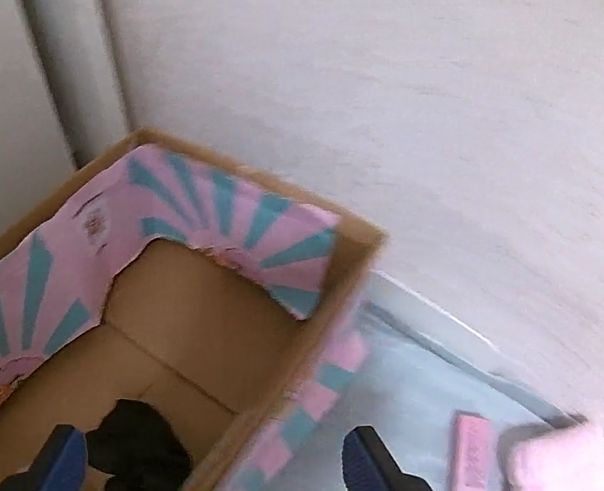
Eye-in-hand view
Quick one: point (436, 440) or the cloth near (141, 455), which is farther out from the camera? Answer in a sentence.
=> The farther one is point (436, 440).
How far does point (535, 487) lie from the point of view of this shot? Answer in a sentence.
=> The camera is 20.1 cm from point (535, 487).
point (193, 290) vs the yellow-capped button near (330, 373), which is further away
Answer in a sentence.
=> I can't spot any yellow-capped button.
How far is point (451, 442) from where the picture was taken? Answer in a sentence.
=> That's 24.1 cm.
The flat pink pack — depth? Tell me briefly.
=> Maybe 22.4 cm.
